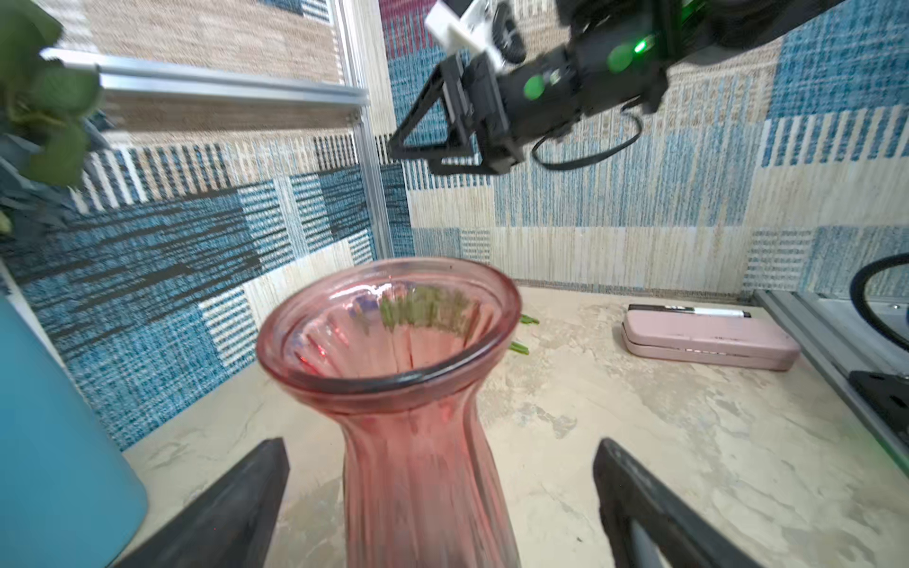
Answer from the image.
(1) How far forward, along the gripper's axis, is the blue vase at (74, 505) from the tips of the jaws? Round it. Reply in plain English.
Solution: About 3 inches along the axis.
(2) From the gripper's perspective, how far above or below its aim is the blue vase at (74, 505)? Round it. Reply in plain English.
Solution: Move 7 inches down.
